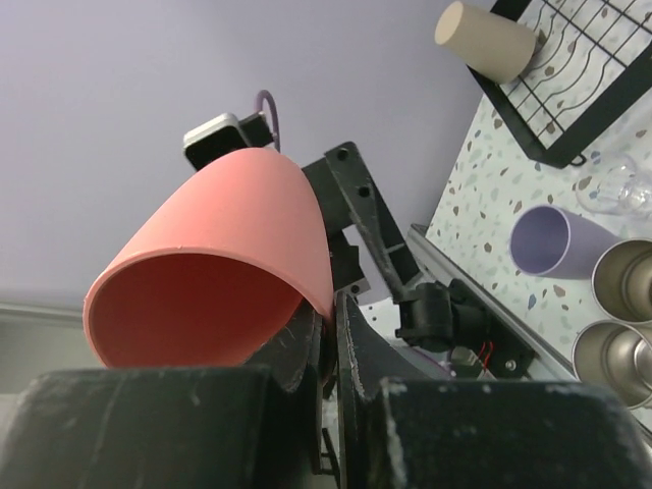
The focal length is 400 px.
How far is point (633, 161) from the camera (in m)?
0.450
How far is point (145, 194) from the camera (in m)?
0.681
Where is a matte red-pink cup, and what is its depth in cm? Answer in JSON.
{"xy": [216, 272], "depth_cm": 18.1}
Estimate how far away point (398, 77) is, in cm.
70.8
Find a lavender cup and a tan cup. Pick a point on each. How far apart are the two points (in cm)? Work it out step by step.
Lavender cup: pixel (555, 243), depth: about 46.0 cm
Tan cup: pixel (496, 46), depth: about 56.9 cm
Difference in the image plane: about 28.6 cm
Depth difference = 56.9 - 46.0 = 10.9 cm
Total distance = sqrt(difference in the image plane^2 + depth difference^2) = sqrt(28.6^2 + 10.9^2) = 30.6 cm
